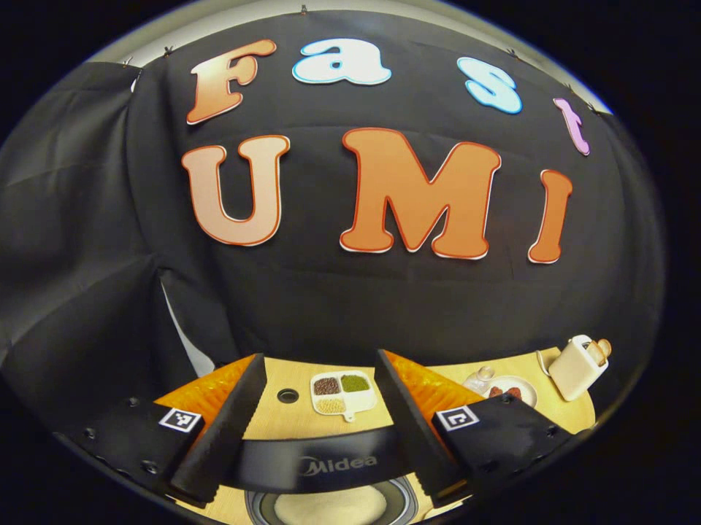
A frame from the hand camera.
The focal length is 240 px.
Operator: Is the point at (274, 319) or is the point at (421, 150) the farther one from the camera?
A) the point at (274, 319)
B) the point at (421, 150)
Robot: A)
Operator: camera to the point at (356, 114) distance pls
A) 0.412 m
B) 0.793 m
Robot: A)
Operator: I need the actual distance from the point at (421, 150) to the point at (431, 382), not the on-screen one.
A) 0.488 m
B) 0.240 m
C) 0.118 m
Robot: A)
Operator: In this image, is the point at (431, 382) over 0.2 m away from the camera?
A) Yes
B) No
Robot: B)
Operator: Work out how far the point at (469, 249) is from the camera's viewpoint.
A) 0.238 m
B) 0.502 m
Robot: B)
